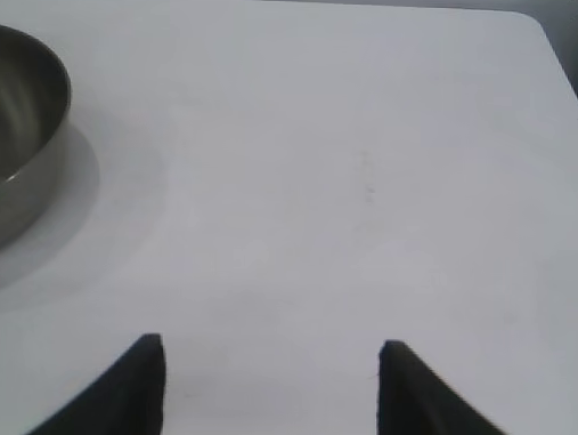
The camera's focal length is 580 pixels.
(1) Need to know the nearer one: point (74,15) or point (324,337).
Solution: point (324,337)
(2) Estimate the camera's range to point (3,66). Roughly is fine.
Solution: approximately 47 centimetres
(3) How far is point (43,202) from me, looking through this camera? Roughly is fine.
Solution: approximately 41 centimetres
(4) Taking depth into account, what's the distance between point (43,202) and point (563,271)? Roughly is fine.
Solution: approximately 37 centimetres
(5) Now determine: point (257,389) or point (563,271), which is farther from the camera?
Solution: point (563,271)
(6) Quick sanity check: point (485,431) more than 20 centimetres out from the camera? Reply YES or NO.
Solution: NO
